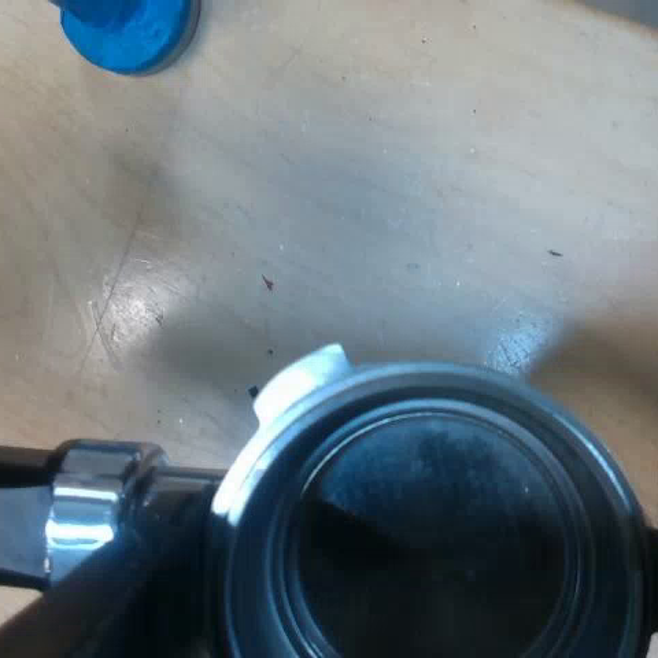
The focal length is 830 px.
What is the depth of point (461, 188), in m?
0.28
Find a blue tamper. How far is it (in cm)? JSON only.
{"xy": [129, 30], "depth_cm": 28.9}
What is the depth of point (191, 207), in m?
0.30
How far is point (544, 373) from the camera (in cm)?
27.1
